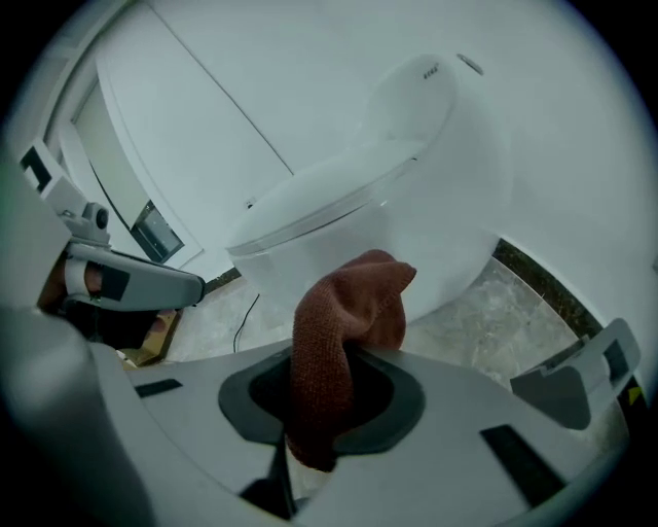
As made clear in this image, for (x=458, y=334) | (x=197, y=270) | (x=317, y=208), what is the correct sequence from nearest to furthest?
(x=317, y=208) → (x=458, y=334) → (x=197, y=270)

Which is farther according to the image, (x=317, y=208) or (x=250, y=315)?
(x=250, y=315)

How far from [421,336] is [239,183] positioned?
1171mm

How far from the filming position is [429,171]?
150 millimetres

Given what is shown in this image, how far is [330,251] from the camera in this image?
19.5 cm

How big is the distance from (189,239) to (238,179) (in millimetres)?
603

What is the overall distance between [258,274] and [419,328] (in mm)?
459

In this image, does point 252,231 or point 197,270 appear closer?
point 252,231

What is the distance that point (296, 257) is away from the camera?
0.203 meters

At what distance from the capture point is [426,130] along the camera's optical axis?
0.197 m

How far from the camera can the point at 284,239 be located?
0.625 ft

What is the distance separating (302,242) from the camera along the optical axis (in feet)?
0.621

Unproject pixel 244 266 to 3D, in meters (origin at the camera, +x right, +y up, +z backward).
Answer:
(-0.139, -0.008, -0.240)

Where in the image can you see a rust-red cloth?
(340, 341)

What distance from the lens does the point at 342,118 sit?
0.715 metres

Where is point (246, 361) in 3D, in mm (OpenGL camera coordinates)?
(-40, -50, -64)

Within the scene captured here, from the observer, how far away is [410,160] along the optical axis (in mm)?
157

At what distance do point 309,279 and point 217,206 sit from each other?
1.040 m
